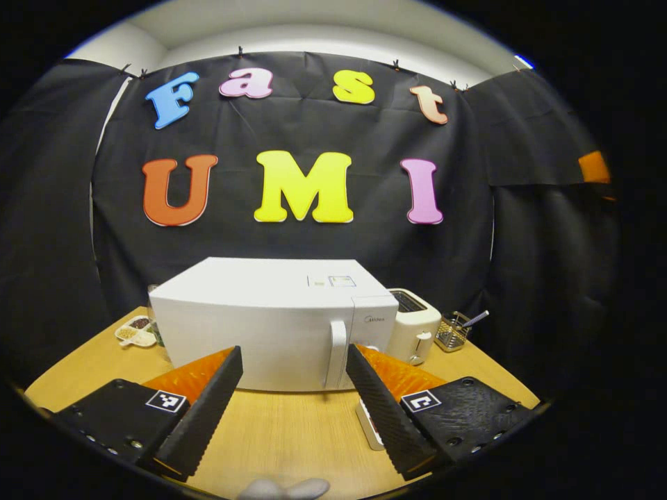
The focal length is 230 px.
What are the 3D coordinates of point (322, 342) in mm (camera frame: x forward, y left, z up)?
(298, 13, -152)

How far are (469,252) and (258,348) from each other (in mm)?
873

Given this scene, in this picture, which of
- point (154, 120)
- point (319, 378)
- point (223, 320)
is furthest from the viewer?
point (154, 120)

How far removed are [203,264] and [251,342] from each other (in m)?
0.248

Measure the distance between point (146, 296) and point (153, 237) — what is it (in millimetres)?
256

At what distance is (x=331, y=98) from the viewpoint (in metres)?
0.694

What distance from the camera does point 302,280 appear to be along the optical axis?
0.364 metres

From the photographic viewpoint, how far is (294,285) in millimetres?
341

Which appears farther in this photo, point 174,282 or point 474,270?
point 474,270

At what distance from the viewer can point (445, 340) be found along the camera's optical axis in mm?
493

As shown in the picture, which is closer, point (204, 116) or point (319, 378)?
point (319, 378)

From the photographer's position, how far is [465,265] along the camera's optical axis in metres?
0.815

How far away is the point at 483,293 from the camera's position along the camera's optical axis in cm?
80.2

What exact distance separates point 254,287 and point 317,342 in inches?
5.21

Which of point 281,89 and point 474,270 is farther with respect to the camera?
point 474,270

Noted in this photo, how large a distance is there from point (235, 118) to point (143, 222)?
550 millimetres

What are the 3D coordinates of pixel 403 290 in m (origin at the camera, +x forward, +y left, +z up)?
(0.541, -0.181, -0.115)

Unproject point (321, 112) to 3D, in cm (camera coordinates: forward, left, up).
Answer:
(70.1, 2.3, 60.1)

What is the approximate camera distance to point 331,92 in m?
0.686

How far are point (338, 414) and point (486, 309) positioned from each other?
0.809m

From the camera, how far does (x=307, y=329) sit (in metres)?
0.288

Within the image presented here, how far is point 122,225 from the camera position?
527 mm

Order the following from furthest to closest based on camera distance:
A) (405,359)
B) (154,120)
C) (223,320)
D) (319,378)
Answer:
(154,120)
(405,359)
(319,378)
(223,320)
